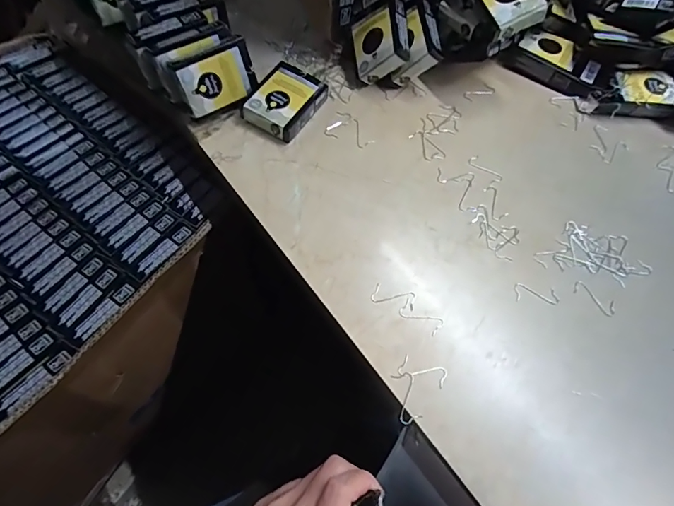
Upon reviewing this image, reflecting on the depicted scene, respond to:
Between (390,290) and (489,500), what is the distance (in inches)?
6.32

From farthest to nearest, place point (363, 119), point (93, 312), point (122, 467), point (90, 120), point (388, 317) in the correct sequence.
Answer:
point (122, 467) → point (90, 120) → point (363, 119) → point (93, 312) → point (388, 317)

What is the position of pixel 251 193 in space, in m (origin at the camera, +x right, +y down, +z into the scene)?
(-0.077, -0.053, 0.389)

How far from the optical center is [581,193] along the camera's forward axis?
0.406m

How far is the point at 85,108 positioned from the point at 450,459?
0.522 m

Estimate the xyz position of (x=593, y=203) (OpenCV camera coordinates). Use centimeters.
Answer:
(23.7, -4.5, 40.2)

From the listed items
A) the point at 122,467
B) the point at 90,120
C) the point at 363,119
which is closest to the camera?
the point at 363,119

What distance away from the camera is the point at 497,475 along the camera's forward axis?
0.299m

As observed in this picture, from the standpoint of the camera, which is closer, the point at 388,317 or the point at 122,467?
the point at 388,317

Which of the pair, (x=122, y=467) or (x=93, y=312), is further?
(x=122, y=467)

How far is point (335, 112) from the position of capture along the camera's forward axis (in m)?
0.442

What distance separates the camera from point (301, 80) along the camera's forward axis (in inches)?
16.76

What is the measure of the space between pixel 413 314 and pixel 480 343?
5.5 cm

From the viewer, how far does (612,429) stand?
0.313 m

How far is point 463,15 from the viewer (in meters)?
0.417

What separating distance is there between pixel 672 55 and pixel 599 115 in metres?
0.086

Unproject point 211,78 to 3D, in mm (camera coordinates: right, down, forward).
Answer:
(-115, -160, 401)

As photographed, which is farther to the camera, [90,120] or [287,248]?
[90,120]

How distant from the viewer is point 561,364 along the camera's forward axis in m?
0.334

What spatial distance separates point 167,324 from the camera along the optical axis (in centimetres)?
49.6

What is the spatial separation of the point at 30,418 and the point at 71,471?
0.243 meters

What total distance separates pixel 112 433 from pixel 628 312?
60.7cm

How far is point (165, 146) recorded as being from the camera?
1.543 ft
